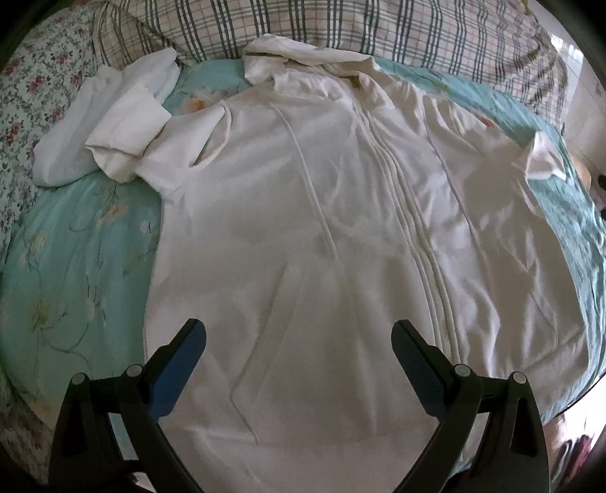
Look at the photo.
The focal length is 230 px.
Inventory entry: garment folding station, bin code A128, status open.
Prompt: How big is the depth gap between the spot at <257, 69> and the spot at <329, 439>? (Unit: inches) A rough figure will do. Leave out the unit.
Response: 10

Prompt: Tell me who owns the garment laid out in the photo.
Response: Can't tell from the photo.

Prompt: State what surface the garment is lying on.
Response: It is lying on what looks like a bed covered with a teal floral sheet.

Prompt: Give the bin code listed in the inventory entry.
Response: A128

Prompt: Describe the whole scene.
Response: A white zip-front jacket is spread out on a bed with a teal floral sheet. Plaid and floral fabrics lie around the edges, with a folded white cloth at the left. Two dark gripper fingers reach in from the bottom of the view.

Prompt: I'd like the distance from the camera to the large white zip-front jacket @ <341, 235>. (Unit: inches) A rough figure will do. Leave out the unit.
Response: 9

